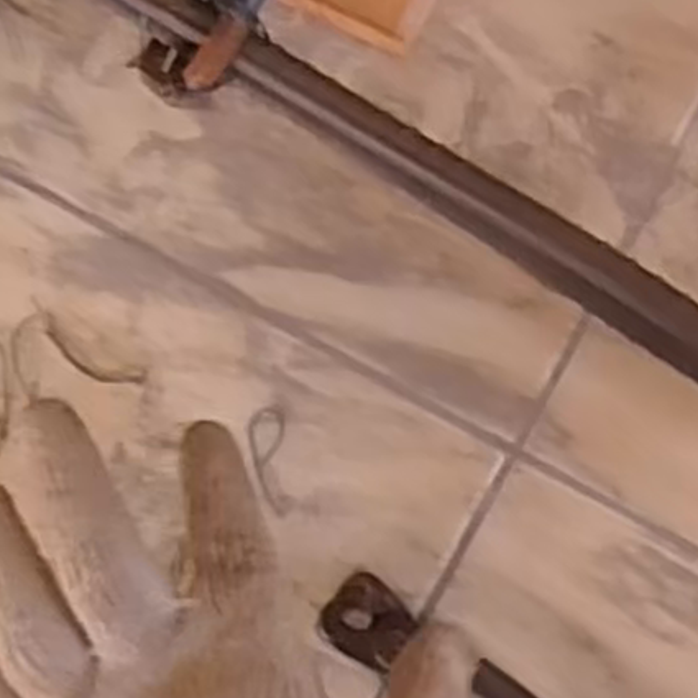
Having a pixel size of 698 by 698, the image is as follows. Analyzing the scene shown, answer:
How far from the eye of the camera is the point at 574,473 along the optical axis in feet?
1.41

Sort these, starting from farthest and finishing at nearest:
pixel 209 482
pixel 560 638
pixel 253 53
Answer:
pixel 560 638, pixel 209 482, pixel 253 53

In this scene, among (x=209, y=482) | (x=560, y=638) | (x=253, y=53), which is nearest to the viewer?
(x=253, y=53)

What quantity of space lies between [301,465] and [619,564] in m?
0.12

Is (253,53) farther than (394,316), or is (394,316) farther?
(394,316)

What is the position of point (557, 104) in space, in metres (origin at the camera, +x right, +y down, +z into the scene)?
(0.078, -0.091, 0.434)

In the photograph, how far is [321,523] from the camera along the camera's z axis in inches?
17.38

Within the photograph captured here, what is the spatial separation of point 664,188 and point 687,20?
0.06m

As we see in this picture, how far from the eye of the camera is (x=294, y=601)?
0.43 m

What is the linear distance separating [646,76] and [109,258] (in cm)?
21.1

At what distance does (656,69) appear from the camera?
0.43m

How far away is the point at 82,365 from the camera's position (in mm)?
451

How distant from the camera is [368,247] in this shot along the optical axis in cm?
43.9

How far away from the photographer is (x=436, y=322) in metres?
0.43

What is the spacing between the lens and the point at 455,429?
17.06 inches

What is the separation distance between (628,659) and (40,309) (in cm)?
25.0

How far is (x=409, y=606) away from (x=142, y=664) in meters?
0.12

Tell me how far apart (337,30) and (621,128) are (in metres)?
0.11

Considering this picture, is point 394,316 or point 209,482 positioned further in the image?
point 394,316

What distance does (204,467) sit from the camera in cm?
38.9

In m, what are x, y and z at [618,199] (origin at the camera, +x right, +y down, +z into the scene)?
(0.099, -0.055, 0.428)

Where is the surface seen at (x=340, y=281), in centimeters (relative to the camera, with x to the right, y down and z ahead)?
(-0.2, -2.5, 44.1)
